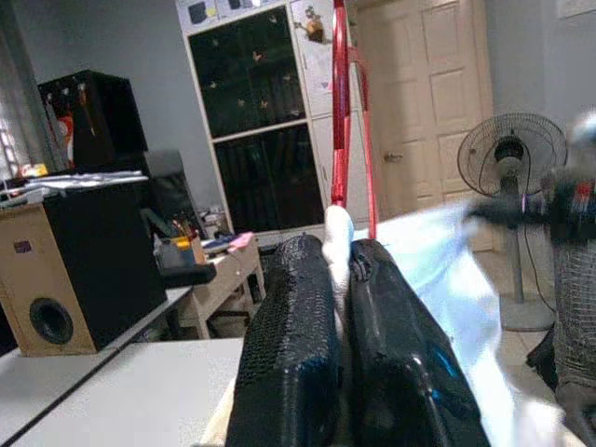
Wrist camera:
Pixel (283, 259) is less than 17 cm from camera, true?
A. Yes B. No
A
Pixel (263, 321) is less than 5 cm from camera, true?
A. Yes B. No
B
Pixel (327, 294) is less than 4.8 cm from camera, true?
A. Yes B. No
B
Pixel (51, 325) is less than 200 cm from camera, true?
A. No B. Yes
B
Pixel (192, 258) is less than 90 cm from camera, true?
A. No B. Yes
A
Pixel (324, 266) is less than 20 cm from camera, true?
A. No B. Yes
B
